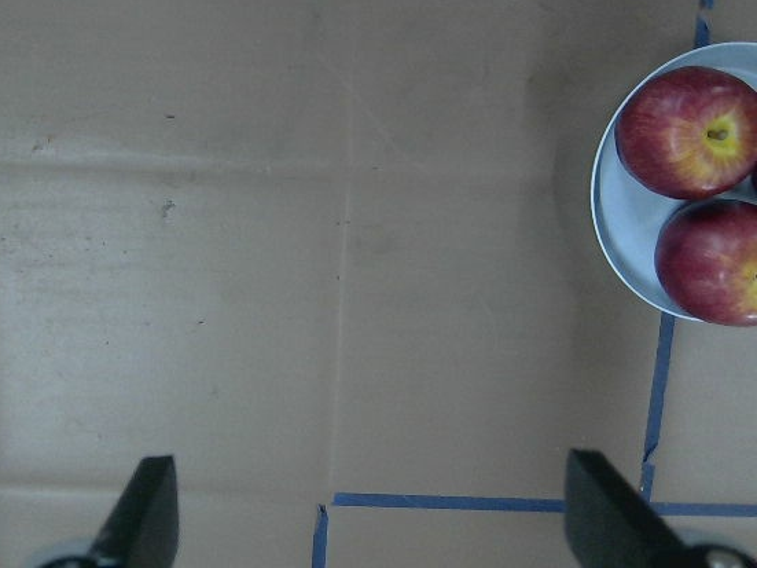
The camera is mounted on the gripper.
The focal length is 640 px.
The apple at column 684, row 134: how far above or below the gripper axis, as the wrist camera sees it? Reply in plain English.
It's 96 millimeters up.

Give the lateral move that would center the gripper on the apple at column 684, row 134. Reply in plain English.
Should be 193 millimeters to the right.

To get my fingers lined up with the plate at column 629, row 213, which way and how far do I move sideways? Reply in plain English.
Maybe 194 millimeters to the right.

